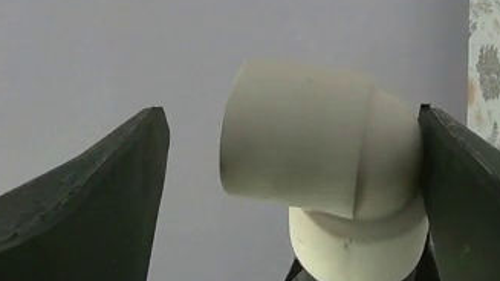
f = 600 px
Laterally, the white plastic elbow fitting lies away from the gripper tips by 0.6 cm to the right.
